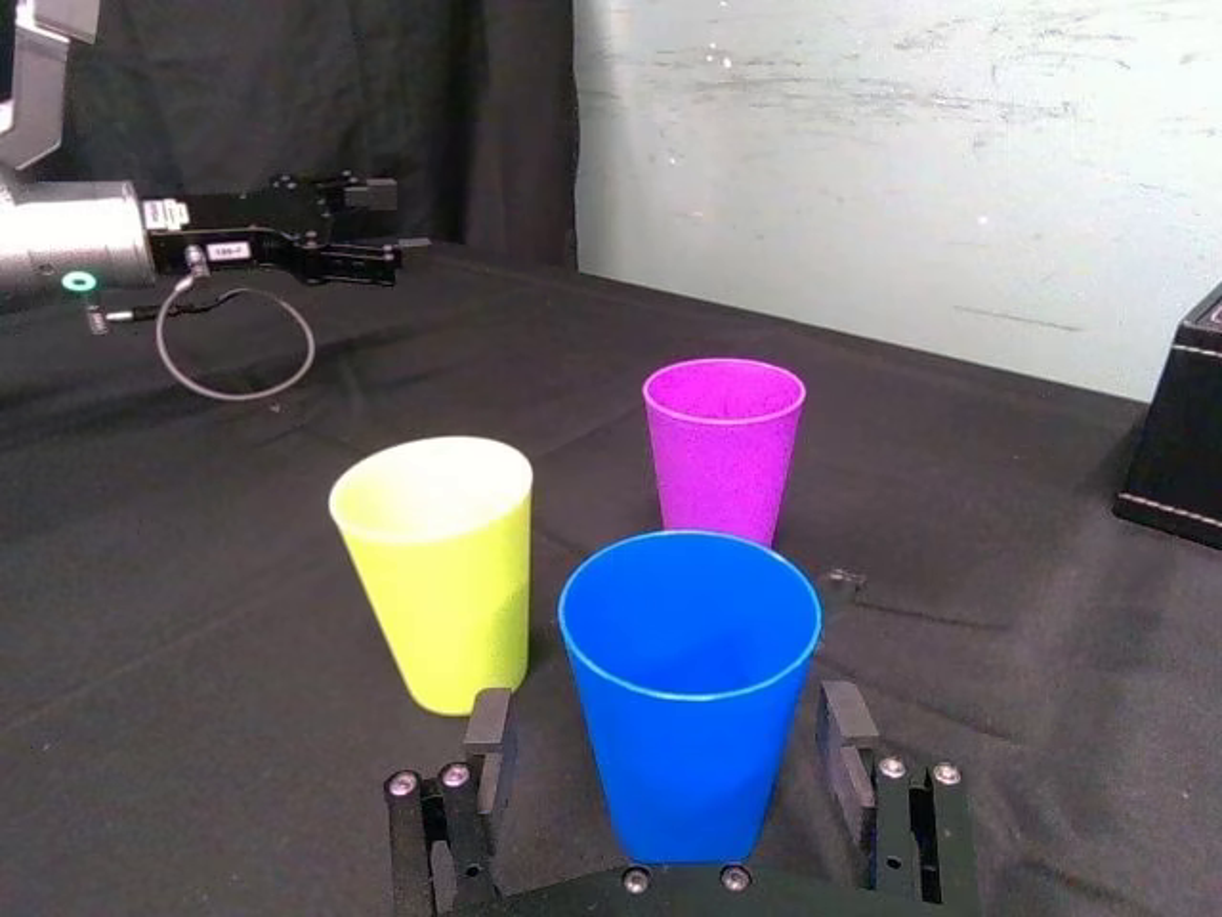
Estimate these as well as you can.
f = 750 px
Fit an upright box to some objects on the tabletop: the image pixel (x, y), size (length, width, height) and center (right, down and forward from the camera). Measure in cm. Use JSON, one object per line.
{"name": "blue cup", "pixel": [690, 652], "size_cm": [6.3, 6.3, 8.3], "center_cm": [2.0, 7.1, 20.5]}

